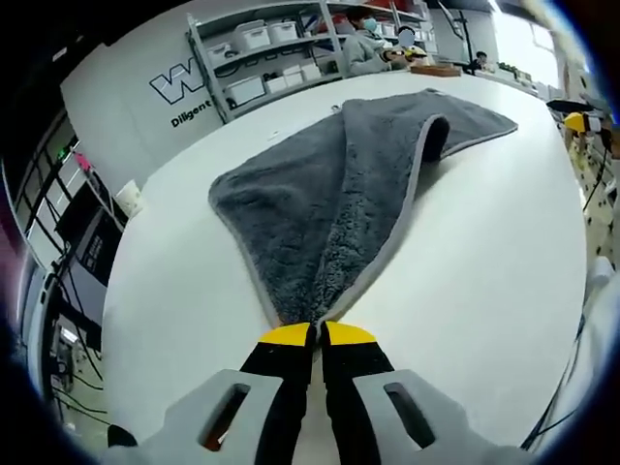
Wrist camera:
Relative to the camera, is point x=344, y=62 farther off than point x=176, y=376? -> Yes
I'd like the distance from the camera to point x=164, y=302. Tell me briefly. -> Roughly 0.173 meters.
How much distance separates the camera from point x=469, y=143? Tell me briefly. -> It's about 0.217 meters away.
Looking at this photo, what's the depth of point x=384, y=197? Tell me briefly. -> 0.171 meters, roughly.
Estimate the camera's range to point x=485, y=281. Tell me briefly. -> 0.105 meters, roughly.
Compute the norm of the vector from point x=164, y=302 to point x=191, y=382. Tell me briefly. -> The distance is about 0.102 meters.
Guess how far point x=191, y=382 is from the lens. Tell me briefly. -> About 0.109 meters.
